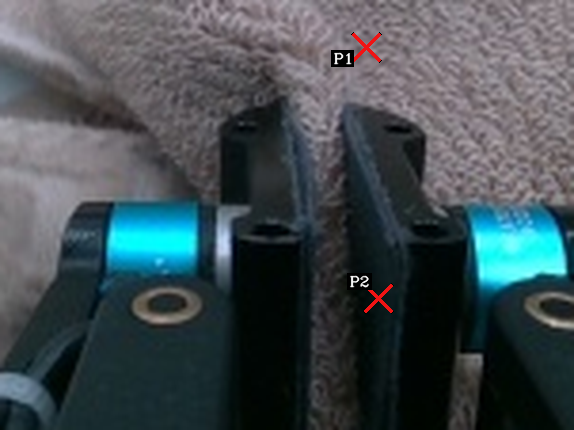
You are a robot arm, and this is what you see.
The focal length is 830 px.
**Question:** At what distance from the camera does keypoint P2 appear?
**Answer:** around 8.8 cm

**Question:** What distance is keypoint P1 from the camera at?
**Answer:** around 12.9 cm

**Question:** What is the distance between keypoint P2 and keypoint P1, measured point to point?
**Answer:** around 5.3 cm

